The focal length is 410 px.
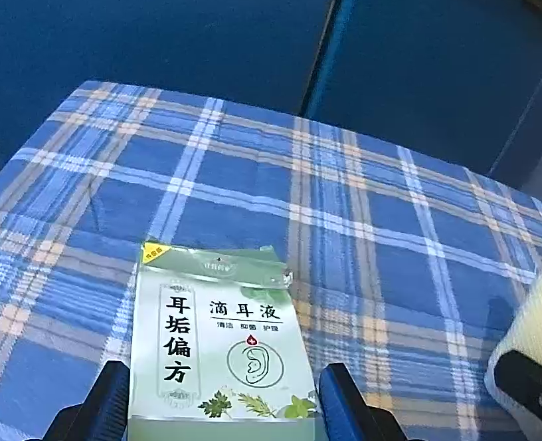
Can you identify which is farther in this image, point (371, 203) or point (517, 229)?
point (517, 229)

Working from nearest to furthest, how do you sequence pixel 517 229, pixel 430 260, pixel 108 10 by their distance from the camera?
1. pixel 430 260
2. pixel 517 229
3. pixel 108 10

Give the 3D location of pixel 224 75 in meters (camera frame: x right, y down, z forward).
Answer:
(-0.049, -0.163, 0.438)

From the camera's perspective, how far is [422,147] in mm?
629

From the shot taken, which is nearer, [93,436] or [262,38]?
[93,436]

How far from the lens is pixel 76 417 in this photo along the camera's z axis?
0.253ft

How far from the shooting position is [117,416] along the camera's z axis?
0.088 metres

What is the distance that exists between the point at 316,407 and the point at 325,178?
6.64 inches

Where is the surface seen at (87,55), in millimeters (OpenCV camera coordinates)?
(-179, -171, 361)

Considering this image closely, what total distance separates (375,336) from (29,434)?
0.147 metres

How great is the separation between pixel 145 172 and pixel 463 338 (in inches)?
7.56

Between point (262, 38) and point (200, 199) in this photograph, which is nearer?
point (200, 199)

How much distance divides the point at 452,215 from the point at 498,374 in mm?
134

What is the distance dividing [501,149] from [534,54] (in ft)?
0.696

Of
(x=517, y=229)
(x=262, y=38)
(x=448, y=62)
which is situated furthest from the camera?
(x=448, y=62)

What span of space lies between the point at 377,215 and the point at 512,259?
4.33 inches

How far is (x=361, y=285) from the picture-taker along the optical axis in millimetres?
197

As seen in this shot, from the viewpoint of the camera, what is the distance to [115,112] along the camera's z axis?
0.865 ft

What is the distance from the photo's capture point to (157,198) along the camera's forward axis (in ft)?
0.681

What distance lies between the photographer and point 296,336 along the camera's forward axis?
0.418 feet

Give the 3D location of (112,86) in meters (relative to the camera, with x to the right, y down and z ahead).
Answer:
(-0.120, -0.107, 0.291)

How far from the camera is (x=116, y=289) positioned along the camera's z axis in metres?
0.161

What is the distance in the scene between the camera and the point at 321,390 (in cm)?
11.3
